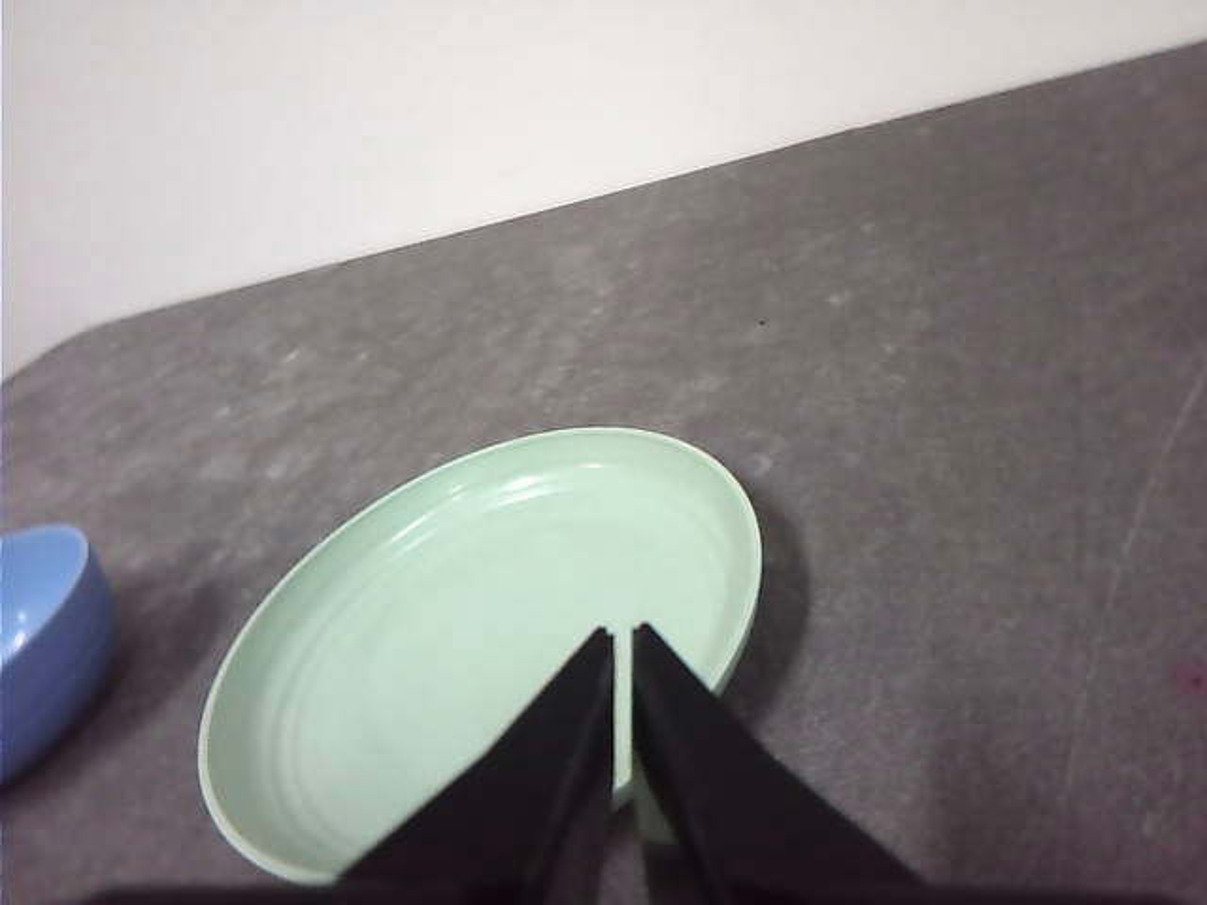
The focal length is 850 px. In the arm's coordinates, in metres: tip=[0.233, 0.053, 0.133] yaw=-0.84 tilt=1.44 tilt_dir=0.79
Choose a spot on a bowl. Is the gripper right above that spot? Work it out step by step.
Bowl: pixel (44, 641)
Where the gripper would land: below the image
Offset right in the image ≈ -0.249 m
Offset up in the image ≈ 0.148 m
Image right, in the arm's axes = (cos(yaw), sin(yaw)) = (cos(-0.84), sin(-0.84)) = (0.667, -0.745)
Image up, in the arm's axes = (-sin(yaw), cos(yaw)) = (0.745, 0.667)
Move = offset right × image right + offset up × image up = -0.249 × (0.667, -0.745) + 0.148 × (0.745, 0.667) = (-0.056, 0.284) m
Target = tip + move = (0.233, 0.053) + (-0.056, 0.284) = (0.177, 0.337) m
Length of the move = √((-0.056)² + 0.284²) = 0.289 m
Lined up (within 0.02 m)? 0.289 ≥ 0.02, so no
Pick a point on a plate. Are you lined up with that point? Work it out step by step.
Plate: pixel (472, 641)
Where the gripper would land: below the image
Offset right in the image ≈ -0.099 m
Offset up in the image ≈ 0.145 m
Image right, in the arm's axes = (cos(yaw), sin(yaw)) = (cos(-0.84), sin(-0.84)) = (0.667, -0.745)
Image up, in the arm's axes = (-sin(yaw), cos(yaw)) = (0.745, 0.667)
Move = offset right × image right + offset up × image up = -0.099 × (0.667, -0.745) + 0.145 × (0.745, 0.667) = (0.042, 0.170) m
Target = tip + move = (0.233, 0.053) + (0.042, 0.170) = (0.275, 0.223) m
Length of the move = √(0.042² + 0.170²) = 0.175 m
Lined up (within 0.02 m)? 0.175 ≥ 0.02, so no
